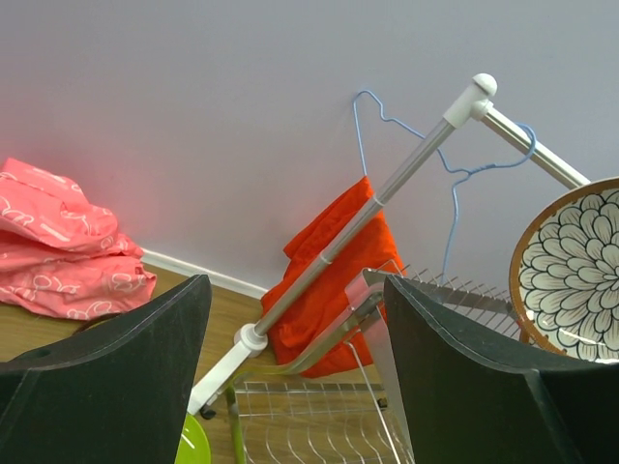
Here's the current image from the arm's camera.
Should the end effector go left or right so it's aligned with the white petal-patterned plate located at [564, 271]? Right.
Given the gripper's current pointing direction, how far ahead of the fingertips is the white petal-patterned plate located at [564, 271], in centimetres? 14.7 centimetres.
